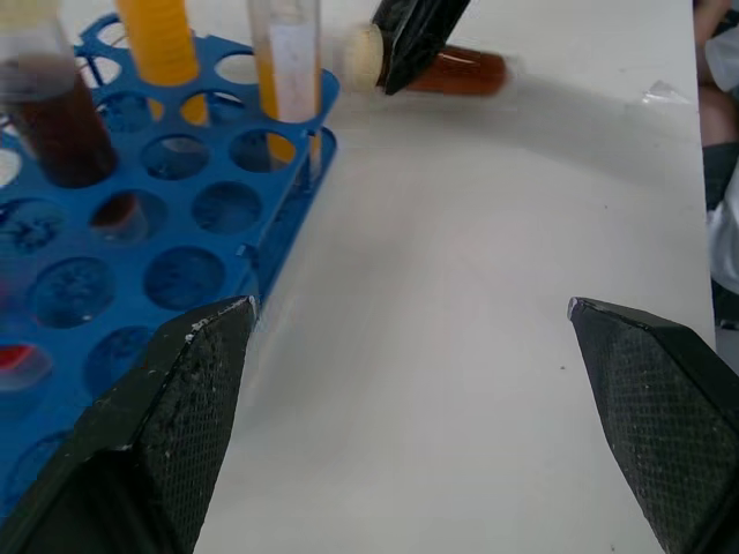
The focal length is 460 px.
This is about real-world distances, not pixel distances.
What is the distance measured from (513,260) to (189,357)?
0.668ft

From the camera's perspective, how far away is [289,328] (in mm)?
206

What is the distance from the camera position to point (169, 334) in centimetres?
7.4

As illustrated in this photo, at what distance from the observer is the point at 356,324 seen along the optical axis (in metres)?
0.211

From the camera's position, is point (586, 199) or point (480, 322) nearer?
point (480, 322)

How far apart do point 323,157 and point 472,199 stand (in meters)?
0.088

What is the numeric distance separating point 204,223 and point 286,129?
61 millimetres

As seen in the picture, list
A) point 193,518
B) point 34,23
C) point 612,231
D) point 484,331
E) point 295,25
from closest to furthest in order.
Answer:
point 193,518 < point 34,23 < point 295,25 < point 484,331 < point 612,231

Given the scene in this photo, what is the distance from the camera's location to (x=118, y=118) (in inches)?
8.33

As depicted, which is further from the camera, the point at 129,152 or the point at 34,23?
the point at 129,152

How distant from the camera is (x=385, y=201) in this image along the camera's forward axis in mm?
254

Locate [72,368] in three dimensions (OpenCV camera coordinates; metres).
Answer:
(-0.092, 0.028, 0.139)

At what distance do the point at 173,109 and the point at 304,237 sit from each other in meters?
0.084

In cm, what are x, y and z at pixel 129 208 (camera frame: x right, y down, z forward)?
(-9.9, -2.8, 18.6)

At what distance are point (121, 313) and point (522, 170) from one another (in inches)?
9.25

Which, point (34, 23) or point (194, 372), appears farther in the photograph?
point (34, 23)

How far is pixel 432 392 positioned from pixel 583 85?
280 mm

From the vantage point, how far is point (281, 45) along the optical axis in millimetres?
182

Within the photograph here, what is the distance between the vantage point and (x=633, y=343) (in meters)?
0.077

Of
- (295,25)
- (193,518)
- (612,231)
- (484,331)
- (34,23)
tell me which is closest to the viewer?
(193,518)

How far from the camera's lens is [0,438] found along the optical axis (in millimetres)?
125

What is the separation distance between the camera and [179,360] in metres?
0.067

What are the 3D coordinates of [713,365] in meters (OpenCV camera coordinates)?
(0.050, 0.013, 0.066)
